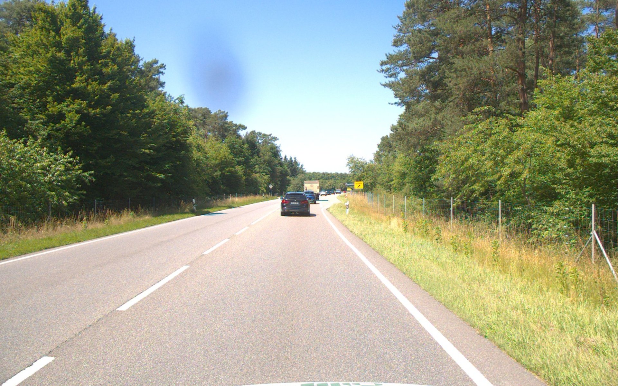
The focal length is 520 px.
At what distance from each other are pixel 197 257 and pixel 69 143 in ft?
68.5

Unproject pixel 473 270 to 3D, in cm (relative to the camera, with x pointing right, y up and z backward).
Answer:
(311, -149, -1011)

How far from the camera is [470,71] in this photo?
27.0 meters

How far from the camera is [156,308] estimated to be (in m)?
6.74

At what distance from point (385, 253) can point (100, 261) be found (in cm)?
658

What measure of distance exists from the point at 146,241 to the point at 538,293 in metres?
11.6

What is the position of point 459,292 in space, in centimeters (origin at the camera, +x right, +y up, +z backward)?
(209, -141, -748)

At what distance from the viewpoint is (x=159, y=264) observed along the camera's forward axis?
10.7 meters

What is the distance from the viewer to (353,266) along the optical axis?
10889mm

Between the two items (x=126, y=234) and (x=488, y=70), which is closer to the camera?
(x=126, y=234)

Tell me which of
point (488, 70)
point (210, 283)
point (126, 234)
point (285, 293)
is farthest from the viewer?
point (488, 70)

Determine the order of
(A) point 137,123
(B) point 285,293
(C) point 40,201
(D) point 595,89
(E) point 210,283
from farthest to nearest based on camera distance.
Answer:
(A) point 137,123 → (C) point 40,201 → (D) point 595,89 → (E) point 210,283 → (B) point 285,293

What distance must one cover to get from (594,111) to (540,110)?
2722 mm

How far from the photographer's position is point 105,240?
15924mm

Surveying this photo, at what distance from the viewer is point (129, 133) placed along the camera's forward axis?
3237cm

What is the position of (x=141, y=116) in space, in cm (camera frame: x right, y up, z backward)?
(-1100, 445, -3305)

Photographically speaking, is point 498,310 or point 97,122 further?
point 97,122

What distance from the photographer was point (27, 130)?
77.5ft

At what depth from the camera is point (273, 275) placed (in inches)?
380

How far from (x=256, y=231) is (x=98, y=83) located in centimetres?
1647

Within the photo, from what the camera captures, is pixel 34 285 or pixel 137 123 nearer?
pixel 34 285

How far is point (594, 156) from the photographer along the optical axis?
44.9 feet

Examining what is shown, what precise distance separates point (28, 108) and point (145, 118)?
6.65 metres
